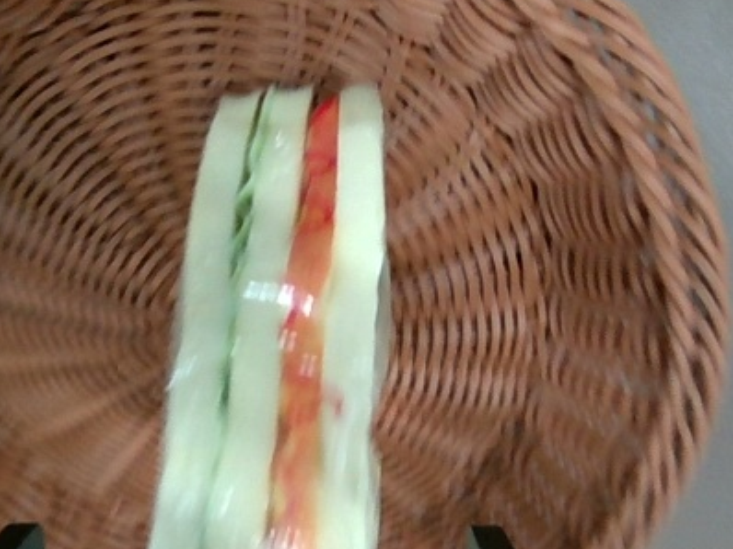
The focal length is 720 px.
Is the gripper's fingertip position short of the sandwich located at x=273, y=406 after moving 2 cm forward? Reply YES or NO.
NO
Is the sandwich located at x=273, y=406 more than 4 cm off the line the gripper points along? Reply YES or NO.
NO
